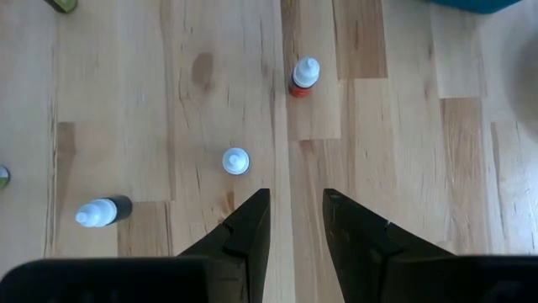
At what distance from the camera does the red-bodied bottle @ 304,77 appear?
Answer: Around 0.185m.
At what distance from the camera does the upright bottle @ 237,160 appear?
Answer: Around 0.175m.
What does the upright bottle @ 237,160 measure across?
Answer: I'd say 0.018m.
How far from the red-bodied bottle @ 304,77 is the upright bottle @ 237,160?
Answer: It's about 0.072m.
